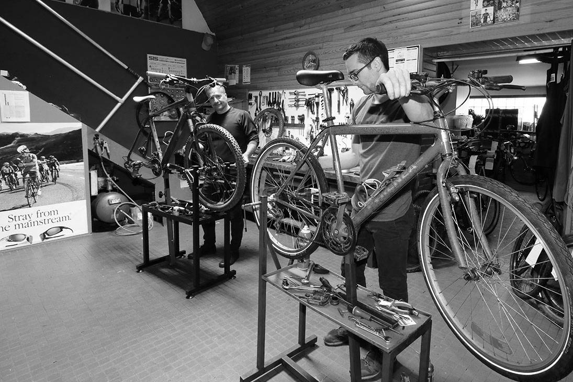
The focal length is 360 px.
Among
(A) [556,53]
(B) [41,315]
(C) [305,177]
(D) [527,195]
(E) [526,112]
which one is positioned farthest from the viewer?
(E) [526,112]

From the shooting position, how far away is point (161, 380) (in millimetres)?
1917

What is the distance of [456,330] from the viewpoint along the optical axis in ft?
4.64

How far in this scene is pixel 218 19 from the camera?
557 centimetres

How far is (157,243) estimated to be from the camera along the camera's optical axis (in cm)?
410

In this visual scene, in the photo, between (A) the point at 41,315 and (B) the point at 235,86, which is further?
(B) the point at 235,86

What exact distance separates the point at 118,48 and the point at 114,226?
2.45 meters

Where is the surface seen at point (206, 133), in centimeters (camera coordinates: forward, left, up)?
(289, 64, 46)

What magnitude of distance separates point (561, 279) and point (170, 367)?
1869 millimetres

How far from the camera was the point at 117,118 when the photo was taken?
5103mm

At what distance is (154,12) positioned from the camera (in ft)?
17.2

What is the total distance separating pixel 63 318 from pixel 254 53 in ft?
13.6

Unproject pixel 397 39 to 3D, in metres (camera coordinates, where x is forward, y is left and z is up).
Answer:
(3.57, -1.10, 1.50)

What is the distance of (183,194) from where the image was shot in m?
5.63

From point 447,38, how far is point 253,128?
191 cm

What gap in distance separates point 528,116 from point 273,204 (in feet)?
31.7

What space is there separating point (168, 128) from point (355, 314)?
16.2ft

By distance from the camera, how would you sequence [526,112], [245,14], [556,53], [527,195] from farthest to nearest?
[526,112] → [527,195] → [245,14] → [556,53]

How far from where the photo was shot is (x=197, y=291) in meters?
2.87

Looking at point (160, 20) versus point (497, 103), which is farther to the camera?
point (497, 103)

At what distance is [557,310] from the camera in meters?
2.12

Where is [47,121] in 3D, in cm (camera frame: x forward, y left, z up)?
(390, 256, 74)

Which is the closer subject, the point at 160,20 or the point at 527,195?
the point at 160,20
